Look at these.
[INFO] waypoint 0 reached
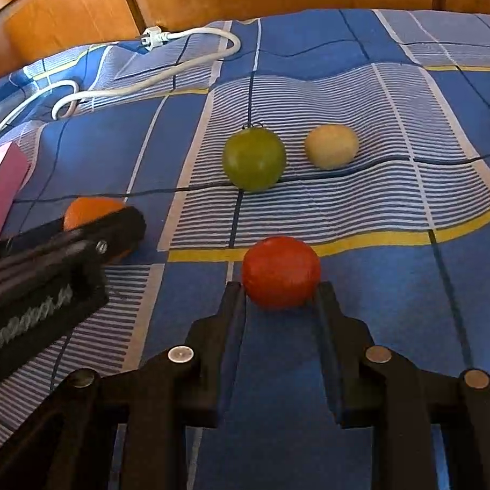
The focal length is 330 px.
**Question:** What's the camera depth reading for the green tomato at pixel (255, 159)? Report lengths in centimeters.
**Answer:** 16.0

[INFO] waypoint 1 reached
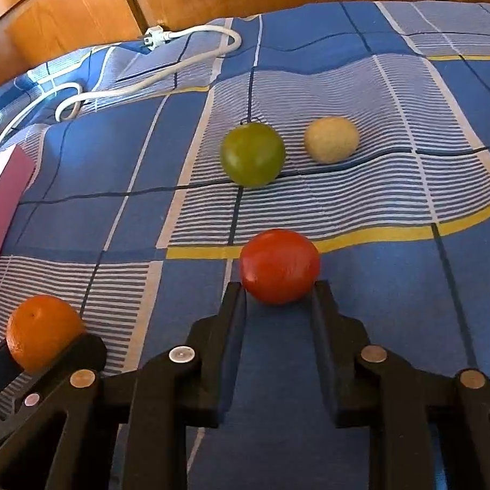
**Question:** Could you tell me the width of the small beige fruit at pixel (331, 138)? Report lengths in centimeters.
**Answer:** 2.8

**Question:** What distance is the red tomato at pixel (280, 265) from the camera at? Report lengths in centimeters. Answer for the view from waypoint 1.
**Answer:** 11.5

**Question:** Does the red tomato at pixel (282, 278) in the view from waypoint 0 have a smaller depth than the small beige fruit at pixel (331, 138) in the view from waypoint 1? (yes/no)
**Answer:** yes

